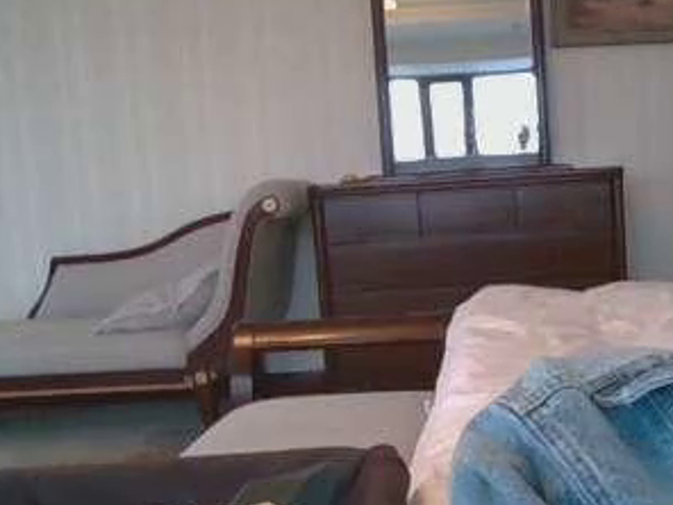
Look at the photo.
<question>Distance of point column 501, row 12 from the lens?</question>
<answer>The camera depth at point column 501, row 12 is 11.7 ft.</answer>
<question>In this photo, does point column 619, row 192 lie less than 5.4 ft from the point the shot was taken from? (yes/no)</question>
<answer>No</answer>
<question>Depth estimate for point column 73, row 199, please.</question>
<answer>The camera sees point column 73, row 199 at a depth of 12.9 ft.</answer>
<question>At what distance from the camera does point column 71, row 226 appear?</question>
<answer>Point column 71, row 226 is at a depth of 12.9 ft.</answer>
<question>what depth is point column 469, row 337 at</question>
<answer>Measured from the camera, point column 469, row 337 is 4.2 ft away.</answer>
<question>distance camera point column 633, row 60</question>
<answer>Point column 633, row 60 has a depth from the camera of 11.6 ft.</answer>
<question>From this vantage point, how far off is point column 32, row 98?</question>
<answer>Point column 32, row 98 appears at a camera distance of 12.9 ft.</answer>
